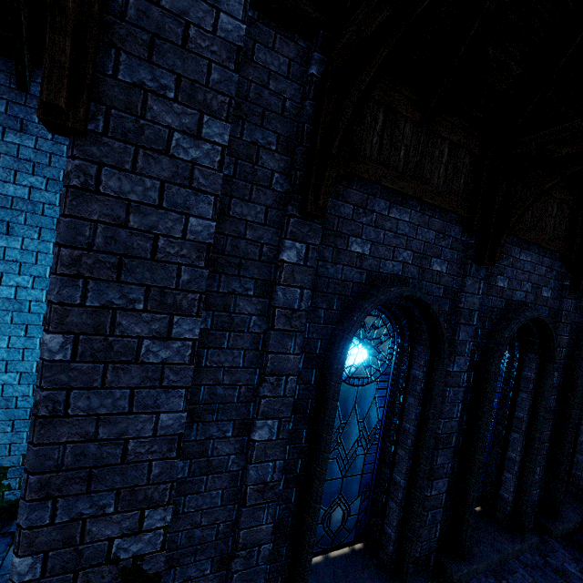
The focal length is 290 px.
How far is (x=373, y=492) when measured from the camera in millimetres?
4570

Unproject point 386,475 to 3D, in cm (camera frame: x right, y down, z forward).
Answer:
(148, 286, 452)

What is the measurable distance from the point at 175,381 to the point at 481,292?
4630 millimetres

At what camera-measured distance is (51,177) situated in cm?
458

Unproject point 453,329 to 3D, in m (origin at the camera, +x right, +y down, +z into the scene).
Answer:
(2.45, 0.57, 4.42)

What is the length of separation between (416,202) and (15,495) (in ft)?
25.2

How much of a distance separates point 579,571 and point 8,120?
1253 cm

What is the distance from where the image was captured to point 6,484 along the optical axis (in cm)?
470

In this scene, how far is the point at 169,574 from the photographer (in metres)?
2.93

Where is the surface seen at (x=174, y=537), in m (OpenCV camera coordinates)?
(-1.17, 2.46, 2.91)

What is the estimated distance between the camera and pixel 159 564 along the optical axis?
2379mm

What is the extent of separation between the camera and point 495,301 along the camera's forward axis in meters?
4.82

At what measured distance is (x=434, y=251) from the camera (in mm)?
4098

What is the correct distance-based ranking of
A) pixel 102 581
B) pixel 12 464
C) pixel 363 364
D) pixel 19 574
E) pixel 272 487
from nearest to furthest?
pixel 19 574
pixel 102 581
pixel 272 487
pixel 363 364
pixel 12 464

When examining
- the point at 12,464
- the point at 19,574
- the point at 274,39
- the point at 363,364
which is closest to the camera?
the point at 19,574

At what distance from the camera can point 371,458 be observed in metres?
4.49

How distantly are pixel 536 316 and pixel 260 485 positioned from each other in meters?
5.06

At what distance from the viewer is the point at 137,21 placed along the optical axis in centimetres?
198

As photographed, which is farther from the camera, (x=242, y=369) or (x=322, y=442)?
(x=322, y=442)

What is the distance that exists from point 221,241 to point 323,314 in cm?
142

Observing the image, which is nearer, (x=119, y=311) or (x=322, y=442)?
(x=119, y=311)

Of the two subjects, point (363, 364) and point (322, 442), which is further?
point (363, 364)

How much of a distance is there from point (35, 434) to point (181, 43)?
2903mm
